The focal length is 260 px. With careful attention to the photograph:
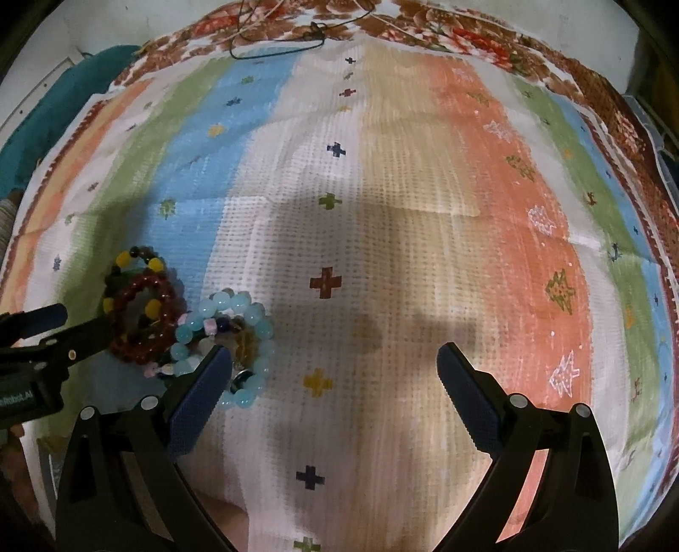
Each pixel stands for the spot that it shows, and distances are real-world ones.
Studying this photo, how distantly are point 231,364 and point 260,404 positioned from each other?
0.138ft

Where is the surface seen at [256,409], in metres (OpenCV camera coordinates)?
(-0.048, 0.076, 0.131)

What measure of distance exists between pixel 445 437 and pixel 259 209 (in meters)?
0.20

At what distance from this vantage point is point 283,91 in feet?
0.83

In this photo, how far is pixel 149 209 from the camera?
0.622 feet

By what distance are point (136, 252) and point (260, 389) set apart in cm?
15.0

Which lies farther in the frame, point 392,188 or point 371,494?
point 392,188

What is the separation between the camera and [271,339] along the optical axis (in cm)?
14.6

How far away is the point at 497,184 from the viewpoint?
193 millimetres

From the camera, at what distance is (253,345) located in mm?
145

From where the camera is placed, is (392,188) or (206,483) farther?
(392,188)

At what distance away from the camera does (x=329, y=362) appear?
141 mm

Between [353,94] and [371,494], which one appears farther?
[353,94]

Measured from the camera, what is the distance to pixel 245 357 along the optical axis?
142 millimetres

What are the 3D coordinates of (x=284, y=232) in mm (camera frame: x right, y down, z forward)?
(-37, -31, 173)

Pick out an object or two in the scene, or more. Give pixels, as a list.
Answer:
- light blue bracelet (251, 312)
- red bracelet (140, 314)

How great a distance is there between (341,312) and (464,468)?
12.7cm

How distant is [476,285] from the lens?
157 millimetres
